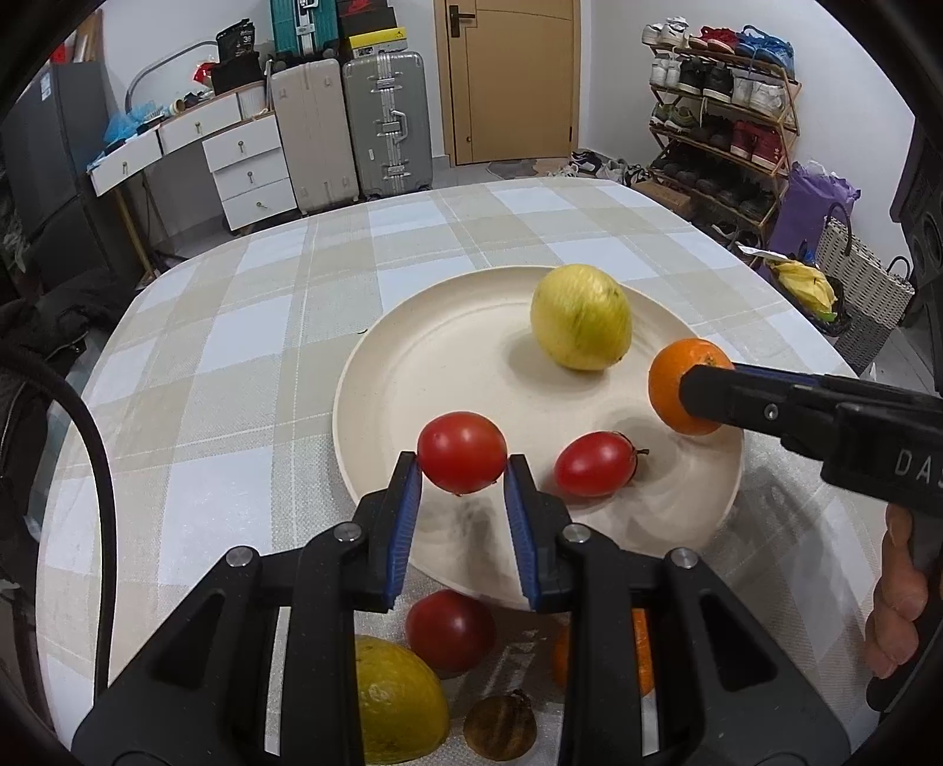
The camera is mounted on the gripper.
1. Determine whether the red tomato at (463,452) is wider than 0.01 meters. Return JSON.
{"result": true}
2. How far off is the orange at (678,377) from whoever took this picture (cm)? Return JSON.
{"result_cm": 13.0}
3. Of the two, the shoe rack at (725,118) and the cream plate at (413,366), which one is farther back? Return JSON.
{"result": "shoe rack"}
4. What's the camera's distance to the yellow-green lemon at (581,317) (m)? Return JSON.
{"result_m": 0.184}
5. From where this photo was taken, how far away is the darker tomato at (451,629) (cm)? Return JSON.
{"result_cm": 10.6}
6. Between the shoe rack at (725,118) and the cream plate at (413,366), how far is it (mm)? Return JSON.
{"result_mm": 1889}
